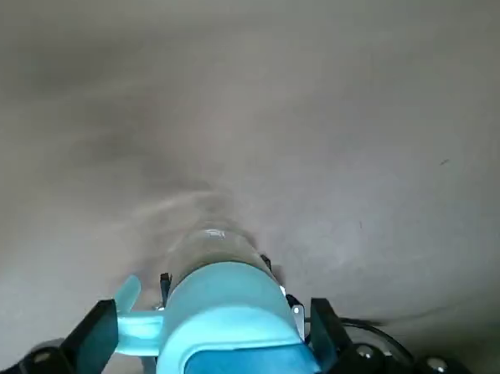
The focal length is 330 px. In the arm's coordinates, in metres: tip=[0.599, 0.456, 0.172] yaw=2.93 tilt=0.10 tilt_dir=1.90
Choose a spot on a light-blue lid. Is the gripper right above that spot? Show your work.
Light-blue lid: at (233, 320)
Spot straight below the gripper: (215, 301)
Offset right in the picture ~ 0.007 m
Offset up in the picture ~ 0.009 m (as if seen from straight overhead; perspective puts the point's pixel below the landing spot)
Picture right, in the arm's axes = (cos(yaw), sin(yaw)) = (cos(2.93), sin(2.93)) = (-0.978, 0.210)
Picture up, in the arm's axes = (-sin(yaw), cos(yaw)) = (-0.210, -0.978)
Move = offset right * picture right + offset up * picture up = 0.007 * (-0.978, 0.210) + 0.009 * (-0.210, -0.978) = (-0.009, -0.007) m
Target = tip + move = (0.599, 0.456) + (-0.009, -0.007) = (0.590, 0.449) m
Length of the move = sqrt((-0.009)**2 + (-0.007)**2) = 0.011 m
Lined up (within 0.02 m)? 0.011 < 0.02, so yes
